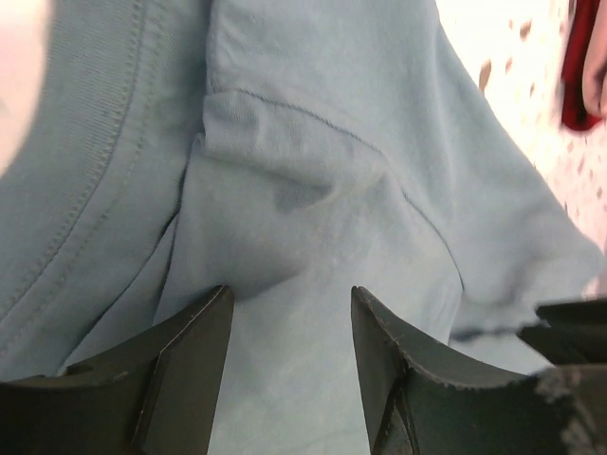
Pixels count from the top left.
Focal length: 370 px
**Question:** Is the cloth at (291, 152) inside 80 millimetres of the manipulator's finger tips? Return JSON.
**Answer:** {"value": true}

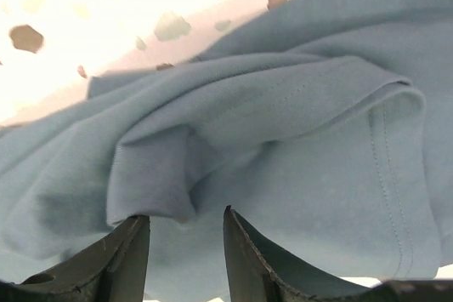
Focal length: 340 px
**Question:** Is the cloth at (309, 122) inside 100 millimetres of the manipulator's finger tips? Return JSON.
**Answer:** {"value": true}

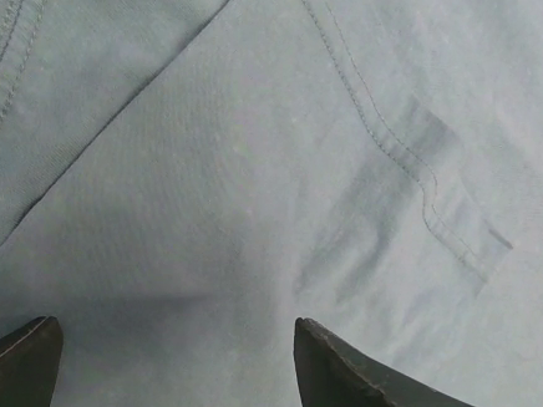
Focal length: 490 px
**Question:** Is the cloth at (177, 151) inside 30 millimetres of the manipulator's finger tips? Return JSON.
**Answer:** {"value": false}

